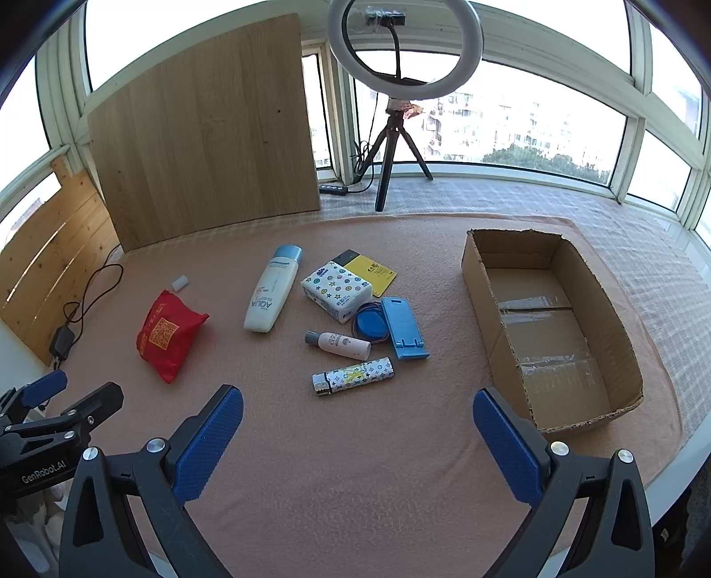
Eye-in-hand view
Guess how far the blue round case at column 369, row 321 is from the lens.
30.3 centimetres
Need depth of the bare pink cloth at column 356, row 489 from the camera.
20.2 centimetres
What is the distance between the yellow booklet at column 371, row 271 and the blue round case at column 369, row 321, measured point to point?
9.4 centimetres
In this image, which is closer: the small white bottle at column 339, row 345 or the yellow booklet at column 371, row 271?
the small white bottle
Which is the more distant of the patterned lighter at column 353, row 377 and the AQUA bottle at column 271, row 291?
the AQUA bottle
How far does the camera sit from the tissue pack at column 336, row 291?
31.7 centimetres
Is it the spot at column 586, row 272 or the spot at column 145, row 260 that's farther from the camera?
the spot at column 145, row 260
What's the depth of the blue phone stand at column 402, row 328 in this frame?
29.1 centimetres
